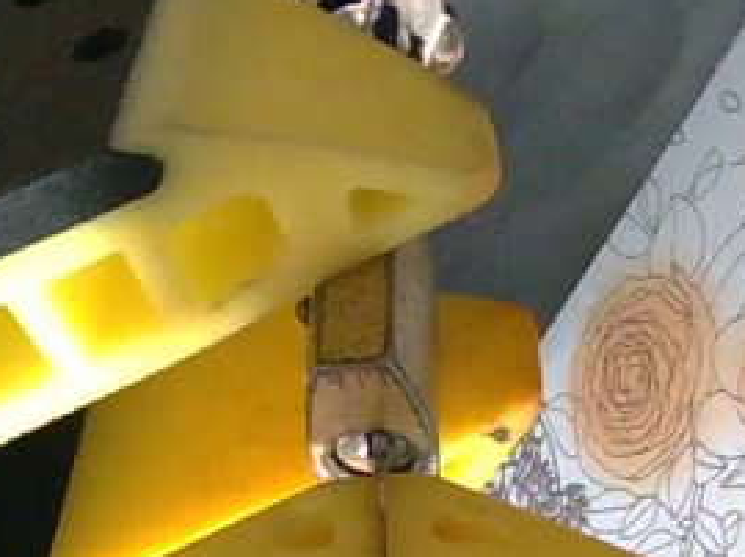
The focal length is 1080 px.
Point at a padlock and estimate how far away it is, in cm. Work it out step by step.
Position in the image: (368, 359)
Endpoints: (306, 360), (430, 357)
Span in the image = √((430 - 306)² + (360 - 357)²) = 124 px
Actual span ≈ 1.2 cm
Depth = focal length · actual span / span in the image = 1080 · 1.2 / 124 = 10.5 cm
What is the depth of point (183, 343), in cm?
10.0
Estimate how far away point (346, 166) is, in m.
0.098
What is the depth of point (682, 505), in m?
0.184
